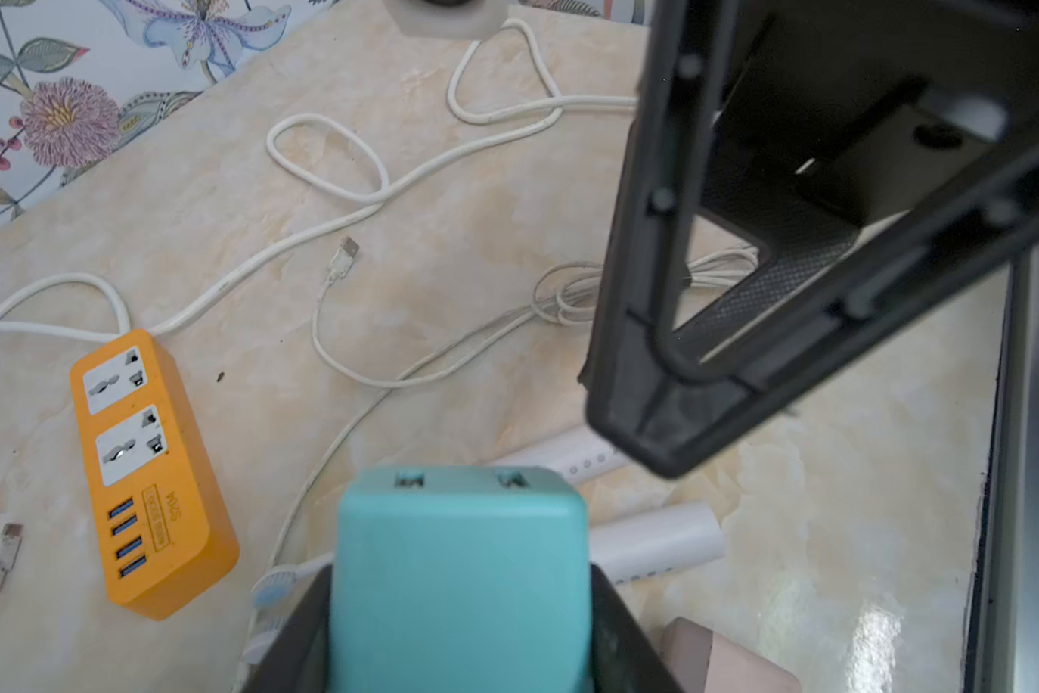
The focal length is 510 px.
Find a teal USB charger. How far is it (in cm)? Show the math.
Pixel: (458, 686)
Edge pixels: (330, 620), (590, 620)
Size in pixels = 590 − 330 = 260 px
Physical size ≈ 3.8 cm
Distance = focal length × physical size / size in pixels = 510 × 3.8 / 260 = 7.5 cm
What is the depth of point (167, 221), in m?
0.443
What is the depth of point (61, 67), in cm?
49.1
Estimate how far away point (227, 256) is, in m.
0.407
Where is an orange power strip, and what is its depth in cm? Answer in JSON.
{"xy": [161, 516], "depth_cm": 25.3}
